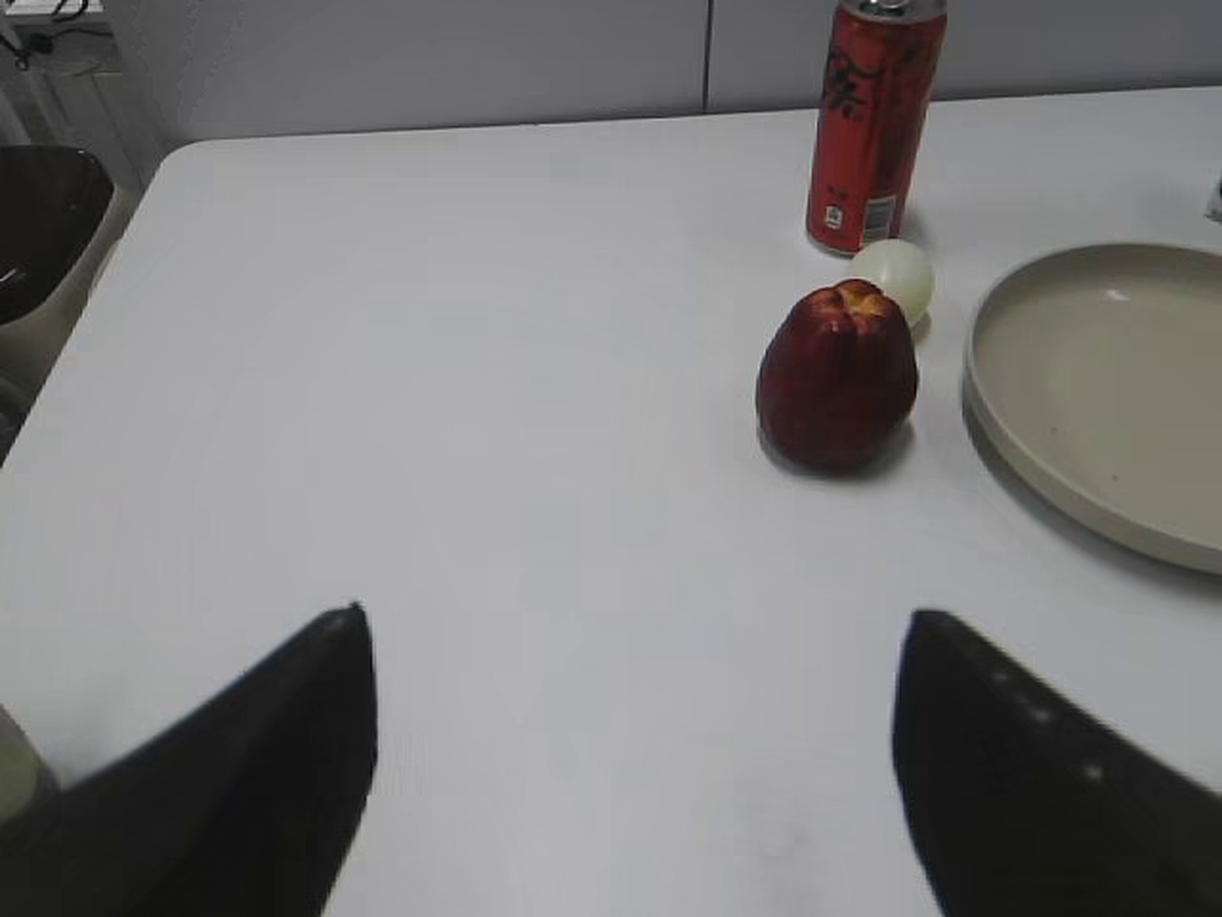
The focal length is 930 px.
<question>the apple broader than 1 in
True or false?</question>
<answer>True</answer>
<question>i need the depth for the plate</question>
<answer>18.0 in</answer>
